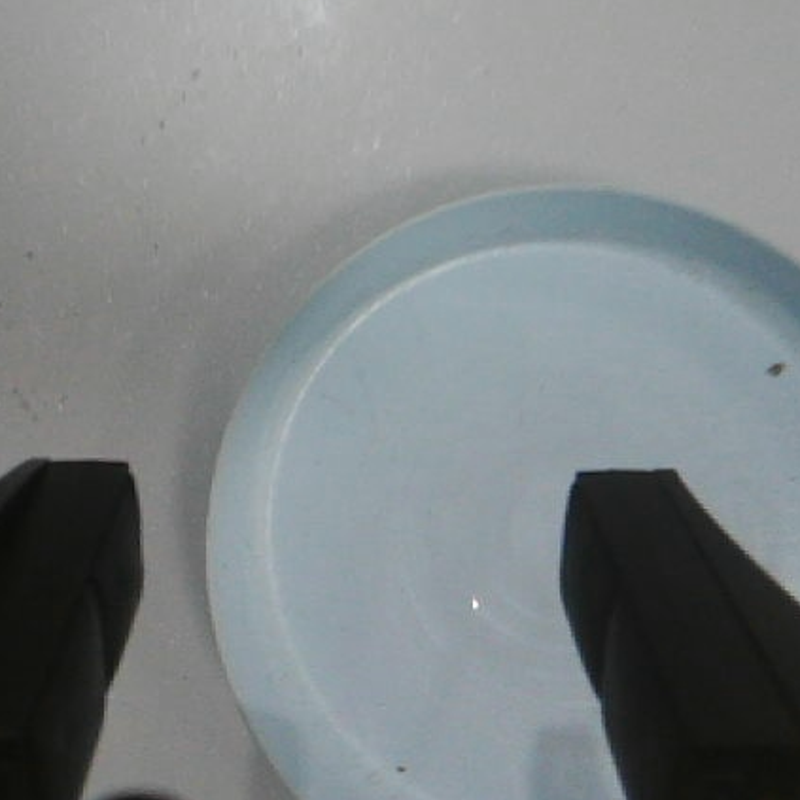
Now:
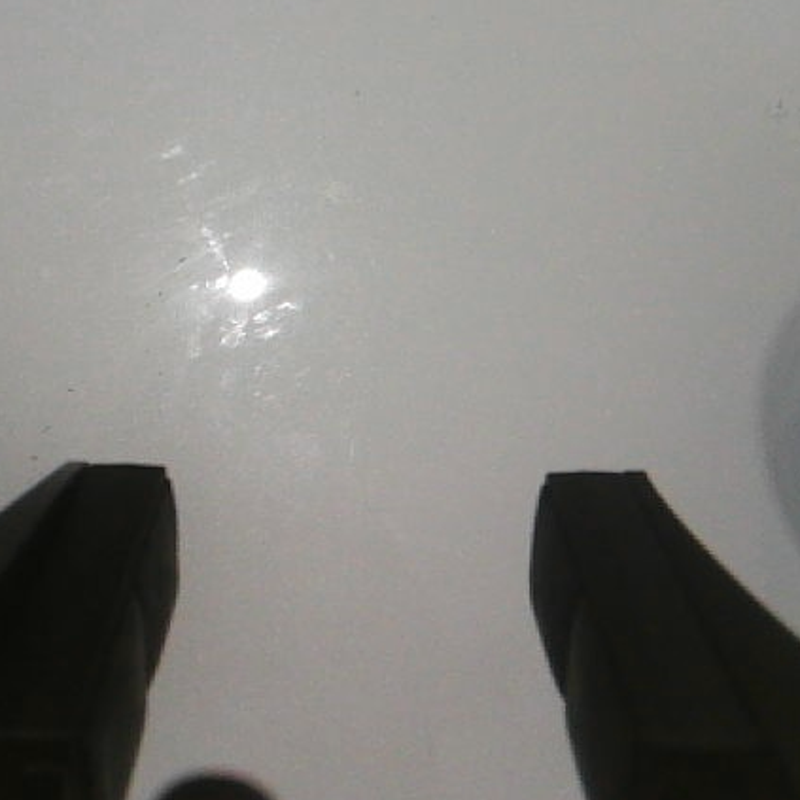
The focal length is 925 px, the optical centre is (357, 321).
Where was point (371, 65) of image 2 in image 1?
out of view
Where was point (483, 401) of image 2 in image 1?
[618, 331]
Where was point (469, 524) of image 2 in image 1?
hidden
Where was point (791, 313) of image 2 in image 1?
out of view
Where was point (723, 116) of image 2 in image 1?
out of view
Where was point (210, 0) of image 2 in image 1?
out of view
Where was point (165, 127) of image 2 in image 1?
out of view
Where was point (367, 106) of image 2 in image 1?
out of view
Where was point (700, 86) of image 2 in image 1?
out of view
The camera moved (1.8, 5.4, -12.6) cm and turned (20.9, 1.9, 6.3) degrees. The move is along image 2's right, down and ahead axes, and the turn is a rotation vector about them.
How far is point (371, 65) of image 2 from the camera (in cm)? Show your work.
Match in image 1: out of view, so can't triangulate
Depth by eye ≈ 44.0 cm
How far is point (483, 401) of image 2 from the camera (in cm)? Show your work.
Match in image 1: (618, 331)
Lens distortion: small
Corrected for the turn = (618, 331) rotated by (-20.9, -1.9, -6.3) degrees = (620, 653)
Disparity in y = 653 − 401 = 252 px
Pixels from centre = 653 − 321 = 332 px
Depth = (focal length × move down − pixels from centre × move ahead) ÷ disparity = (925 × 5.4 − 332 × (-12.6)) ÷ 252 = (4995 − (-4183.2)) ÷ 252 = 9178.2 ÷ 252 = 36.4 cm
